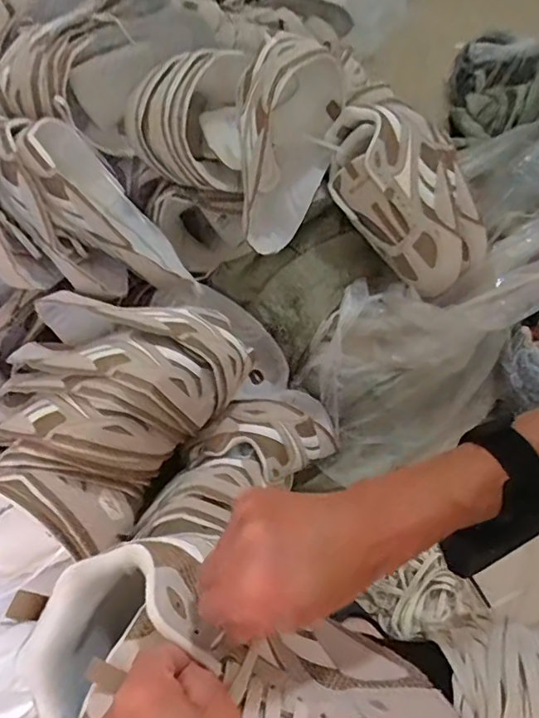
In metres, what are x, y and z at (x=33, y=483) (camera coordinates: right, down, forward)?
(-0.258, 0.139, 0.587)

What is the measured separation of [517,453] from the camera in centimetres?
28.1

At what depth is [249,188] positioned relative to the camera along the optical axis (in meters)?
0.709

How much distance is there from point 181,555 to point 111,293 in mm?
435

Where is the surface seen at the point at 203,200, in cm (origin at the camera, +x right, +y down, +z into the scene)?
(-9.1, -22.3, 78.0)

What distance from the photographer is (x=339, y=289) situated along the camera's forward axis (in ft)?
2.595

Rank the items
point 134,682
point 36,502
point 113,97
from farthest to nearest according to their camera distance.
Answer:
point 113,97 → point 36,502 → point 134,682

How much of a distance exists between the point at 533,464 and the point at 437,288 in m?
0.507

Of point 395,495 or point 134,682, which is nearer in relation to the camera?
point 134,682

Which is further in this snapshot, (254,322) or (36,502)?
(254,322)

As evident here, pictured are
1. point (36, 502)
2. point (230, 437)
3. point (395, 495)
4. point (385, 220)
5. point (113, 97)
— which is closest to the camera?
point (395, 495)

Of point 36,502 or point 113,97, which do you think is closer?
point 36,502

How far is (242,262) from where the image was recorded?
32.24 inches

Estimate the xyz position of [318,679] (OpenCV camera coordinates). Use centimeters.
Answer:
(2.8, 18.7, 28.4)

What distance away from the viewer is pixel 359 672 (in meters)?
0.293

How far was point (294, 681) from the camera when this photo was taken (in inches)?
10.86

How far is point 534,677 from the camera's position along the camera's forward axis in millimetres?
286

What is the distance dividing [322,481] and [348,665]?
0.461 m

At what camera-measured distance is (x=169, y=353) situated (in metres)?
0.609

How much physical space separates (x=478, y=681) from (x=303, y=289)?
57.5cm

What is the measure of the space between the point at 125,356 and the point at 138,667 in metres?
0.418

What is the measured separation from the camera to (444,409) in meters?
0.790

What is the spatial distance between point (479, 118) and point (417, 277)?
522 millimetres
